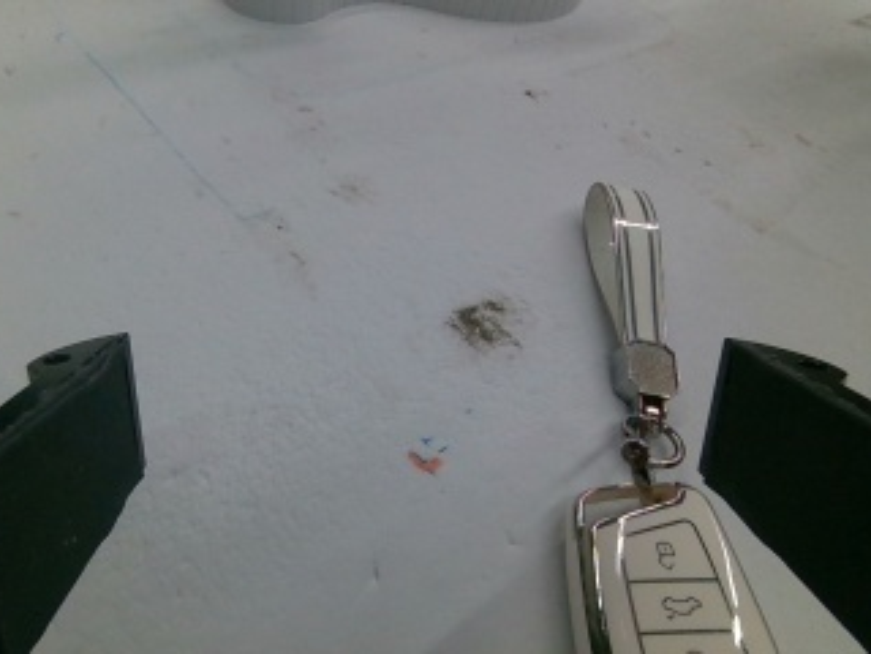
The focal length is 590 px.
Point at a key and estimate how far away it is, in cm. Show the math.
Pixel: (660, 592)
Endpoints: (567, 568), (738, 568)
Span in the image = 738 − 567 = 171 px
Physical span ≈ 3.7 cm
Distance from the camera = focal length × physical span ÷ span in the image = 590 × 3.7 ÷ 171 = 12.8 cm
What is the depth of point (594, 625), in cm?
12.6
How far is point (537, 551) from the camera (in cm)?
14.6
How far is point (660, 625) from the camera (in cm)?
12.4
